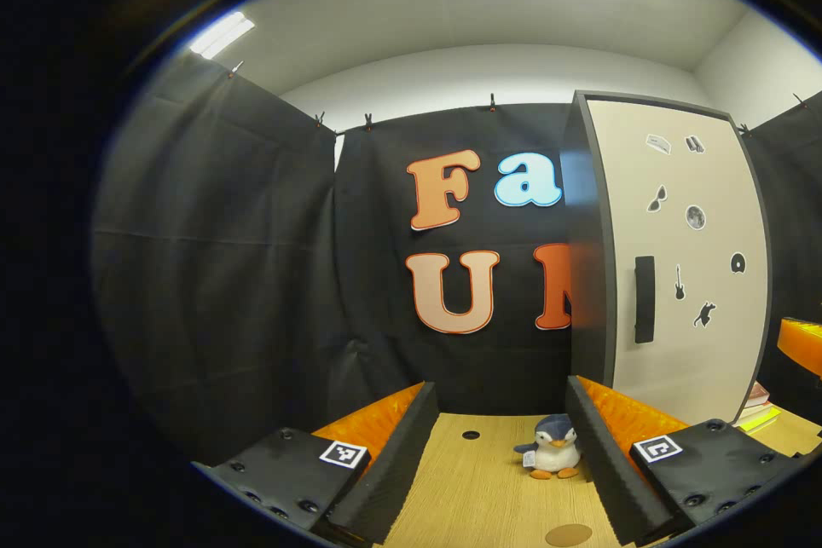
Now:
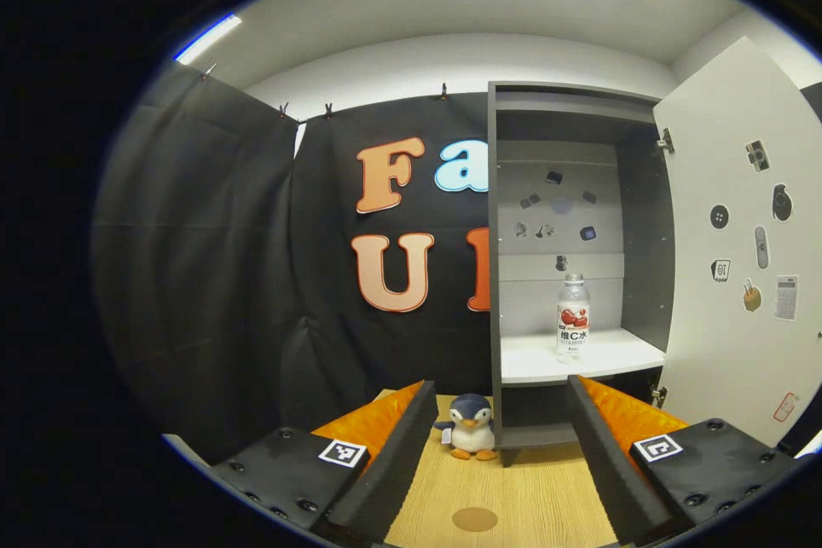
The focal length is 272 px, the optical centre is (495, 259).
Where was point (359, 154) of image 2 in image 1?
[409, 167]
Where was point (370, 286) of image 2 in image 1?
[428, 307]
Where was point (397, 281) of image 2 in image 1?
[459, 302]
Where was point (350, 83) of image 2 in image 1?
[392, 93]
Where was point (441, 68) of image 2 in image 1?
[486, 78]
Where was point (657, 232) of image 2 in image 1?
hidden
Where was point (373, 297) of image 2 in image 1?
[431, 318]
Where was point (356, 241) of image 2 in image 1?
[411, 260]
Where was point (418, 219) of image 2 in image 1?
[479, 236]
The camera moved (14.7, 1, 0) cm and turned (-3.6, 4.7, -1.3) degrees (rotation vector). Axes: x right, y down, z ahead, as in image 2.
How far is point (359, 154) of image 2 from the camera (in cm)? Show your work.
Match in image 1: (409, 167)
Lens distortion: too large to triangulate
Depth by eye ≈ 95.0 cm
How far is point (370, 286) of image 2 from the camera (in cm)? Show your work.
Match in image 1: (428, 307)
Lens distortion: too large to triangulate
Depth by eye ≈ 92.6 cm
